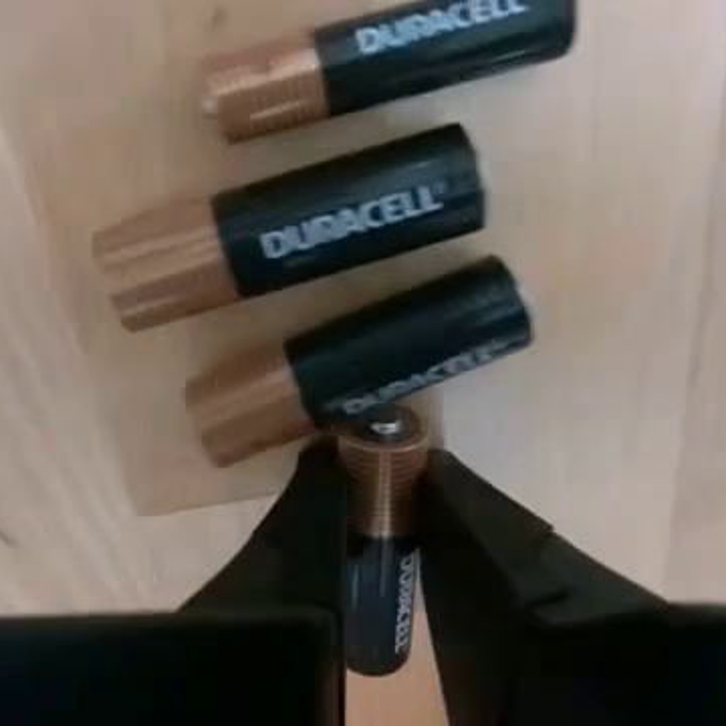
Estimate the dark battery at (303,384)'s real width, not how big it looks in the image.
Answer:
1.1 centimeters
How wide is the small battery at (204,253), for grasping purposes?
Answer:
1.1 centimeters
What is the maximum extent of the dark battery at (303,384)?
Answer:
4.1 centimeters
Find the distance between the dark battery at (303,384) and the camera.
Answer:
7.8 centimeters
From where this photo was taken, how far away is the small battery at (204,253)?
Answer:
7.0 centimeters
